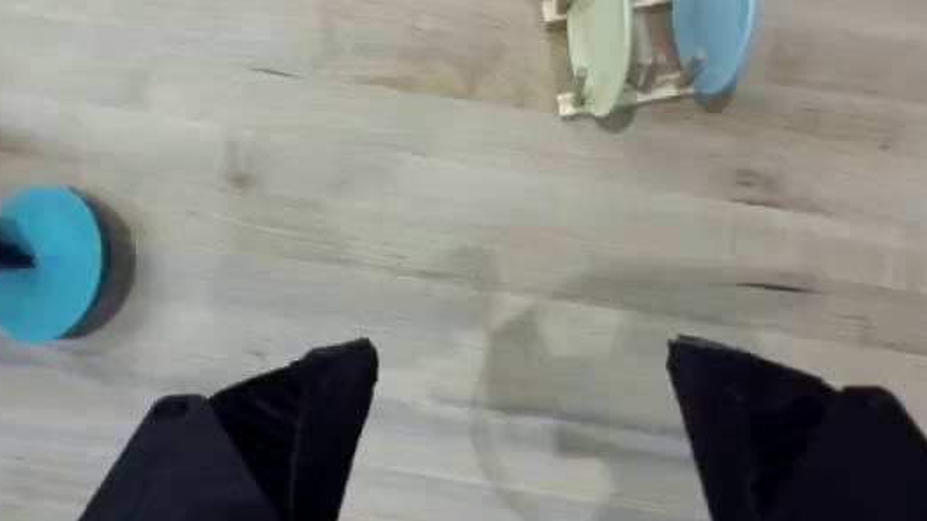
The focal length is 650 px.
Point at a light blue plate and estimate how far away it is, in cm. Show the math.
Location: (41, 297)
Opposite edges: (26, 339), (61, 188)
Apparent size = √((61 - 26)² + (339 - 188)²) = 155 px
Physical size ≈ 11.7 cm
Distance = focal length × physical size / apparent size = 650 × 11.7 / 155 = 49.1 cm
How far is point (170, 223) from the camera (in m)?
0.486
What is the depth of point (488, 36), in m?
0.481
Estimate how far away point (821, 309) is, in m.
0.477
